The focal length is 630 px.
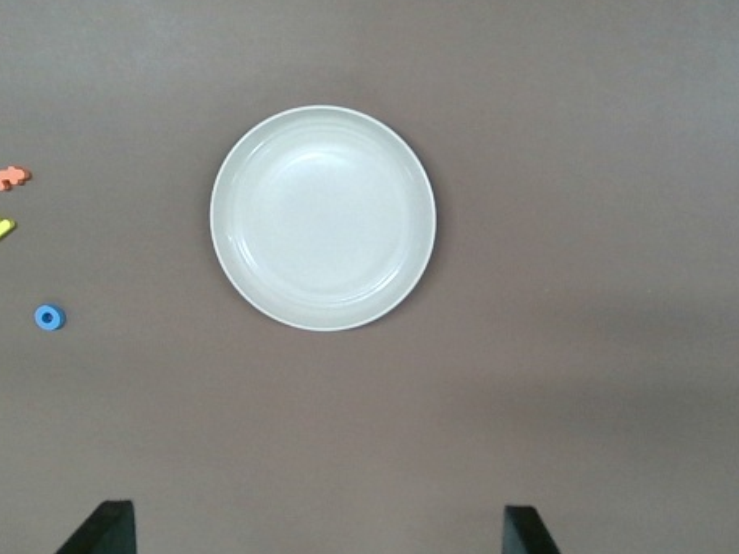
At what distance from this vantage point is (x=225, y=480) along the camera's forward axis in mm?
639

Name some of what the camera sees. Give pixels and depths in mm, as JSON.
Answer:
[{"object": "beige plate", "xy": [324, 217], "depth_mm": 571}]

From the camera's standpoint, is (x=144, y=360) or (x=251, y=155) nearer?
(x=251, y=155)

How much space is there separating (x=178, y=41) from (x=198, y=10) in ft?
0.10

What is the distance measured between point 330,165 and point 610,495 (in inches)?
16.78

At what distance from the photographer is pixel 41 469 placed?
646mm

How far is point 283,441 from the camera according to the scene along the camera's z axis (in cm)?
62.6

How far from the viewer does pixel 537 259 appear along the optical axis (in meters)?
0.57

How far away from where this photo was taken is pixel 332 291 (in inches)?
23.01

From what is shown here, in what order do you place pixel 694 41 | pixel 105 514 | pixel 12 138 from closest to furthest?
pixel 105 514 → pixel 694 41 → pixel 12 138

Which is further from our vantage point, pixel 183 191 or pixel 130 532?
pixel 183 191

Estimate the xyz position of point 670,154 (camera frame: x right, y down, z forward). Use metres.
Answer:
(0.263, -0.108, 0.549)

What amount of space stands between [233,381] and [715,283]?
464 millimetres

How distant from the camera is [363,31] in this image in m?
0.54

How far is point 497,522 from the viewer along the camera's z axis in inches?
24.94

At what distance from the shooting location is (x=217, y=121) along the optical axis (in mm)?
562

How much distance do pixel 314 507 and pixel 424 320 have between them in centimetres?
23.1

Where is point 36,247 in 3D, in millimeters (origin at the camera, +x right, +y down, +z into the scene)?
(-319, -28, 595)
